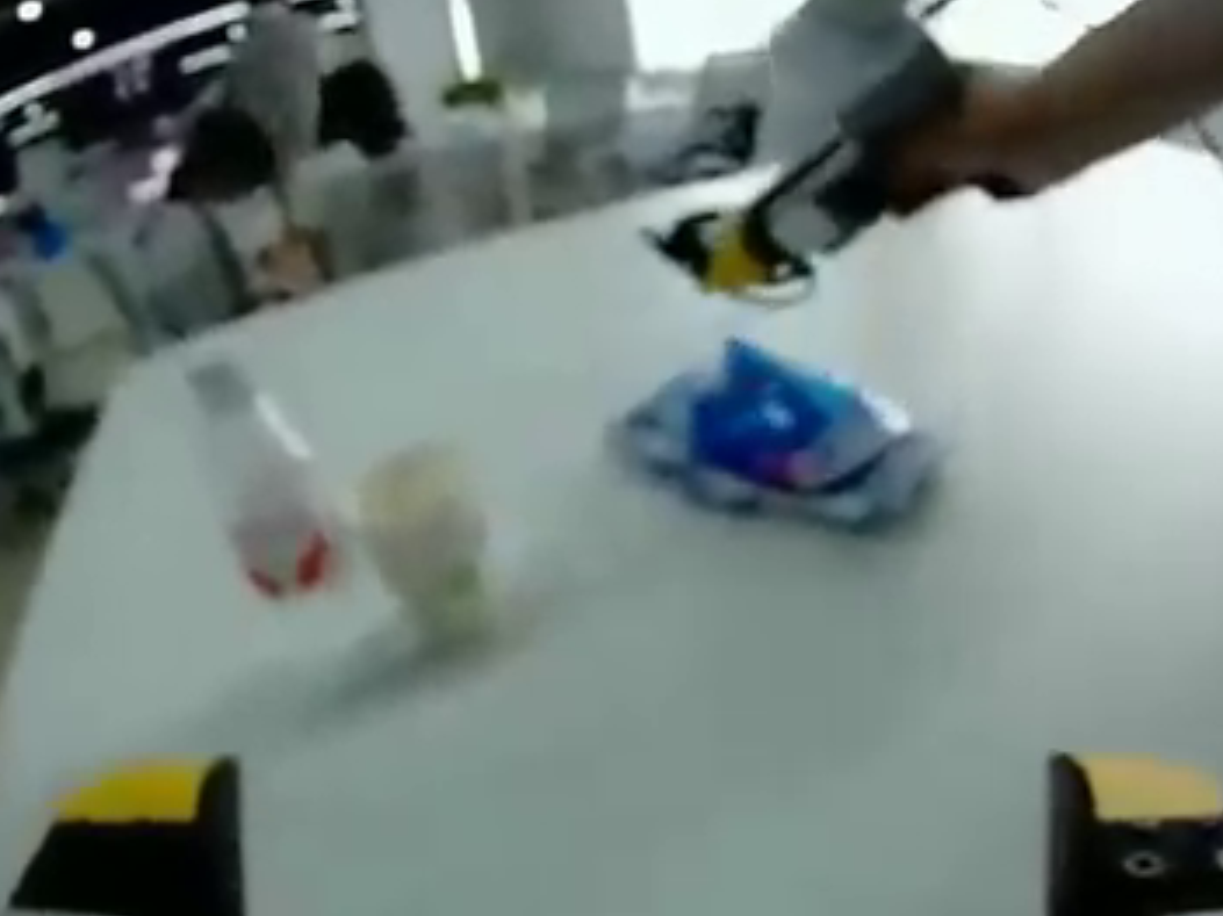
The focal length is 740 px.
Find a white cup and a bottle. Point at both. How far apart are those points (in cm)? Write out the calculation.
White cup: pixel (419, 524), depth ≈ 31.9 cm
Bottle: pixel (266, 482), depth ≈ 29.0 cm
Offset in the image plane ≈ 6.5 cm
Depth offset = 31.9 - 29.0 = 2.9 cm
Straight-line distance = sqrt(offset in the image plane^2 + depth offset^2) = sqrt(6.5^2 + 2.9^2) = 7.1 cm
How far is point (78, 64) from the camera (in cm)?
383.2
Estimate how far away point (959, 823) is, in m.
0.232
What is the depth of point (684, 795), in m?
0.268
